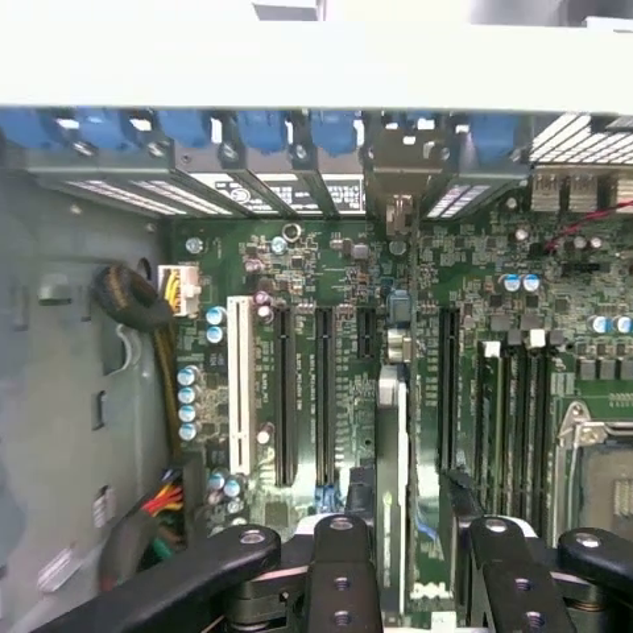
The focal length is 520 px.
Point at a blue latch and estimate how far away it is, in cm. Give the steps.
Location: (187, 131)
Opposite edges: (161, 128), (210, 128)
Size in pixels = 210 − 161 = 49 px
True size ≈ 1.2 cm
Depth = focal length × true size ÷ size in pixels = 520 × 1.2 ÷ 49 = 12.7 cm
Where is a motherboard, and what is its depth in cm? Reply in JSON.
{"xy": [599, 276], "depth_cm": 26.2}
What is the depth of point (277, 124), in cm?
13.5
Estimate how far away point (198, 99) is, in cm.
10.5
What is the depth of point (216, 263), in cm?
25.6
